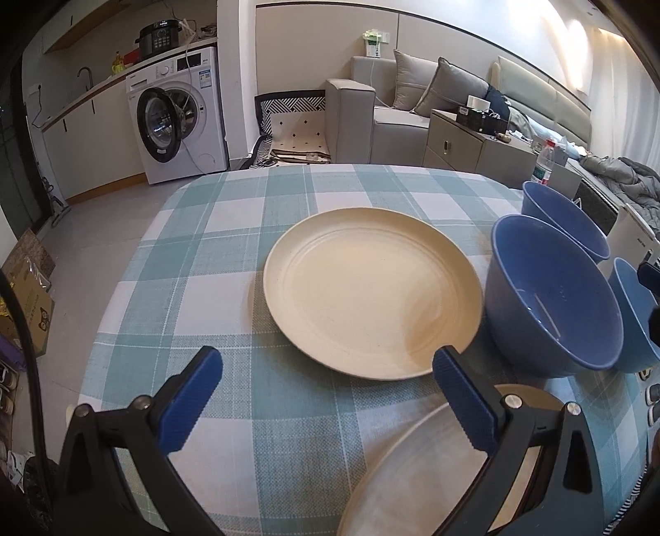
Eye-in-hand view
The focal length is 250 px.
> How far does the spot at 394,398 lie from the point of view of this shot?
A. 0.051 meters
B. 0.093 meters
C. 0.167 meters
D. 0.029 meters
C. 0.167 meters
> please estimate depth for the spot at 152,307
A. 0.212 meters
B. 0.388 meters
A. 0.212 meters
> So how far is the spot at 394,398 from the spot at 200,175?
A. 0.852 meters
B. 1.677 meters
B. 1.677 meters
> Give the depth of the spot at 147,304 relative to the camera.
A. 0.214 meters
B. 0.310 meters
A. 0.214 meters
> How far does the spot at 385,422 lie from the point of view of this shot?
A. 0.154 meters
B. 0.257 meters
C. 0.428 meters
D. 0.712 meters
A. 0.154 meters
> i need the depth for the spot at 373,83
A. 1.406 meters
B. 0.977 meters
A. 1.406 meters
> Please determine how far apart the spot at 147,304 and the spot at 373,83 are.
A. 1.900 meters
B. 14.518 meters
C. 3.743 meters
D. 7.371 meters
A. 1.900 meters
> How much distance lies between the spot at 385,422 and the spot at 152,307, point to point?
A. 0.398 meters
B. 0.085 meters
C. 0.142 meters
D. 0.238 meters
D. 0.238 meters
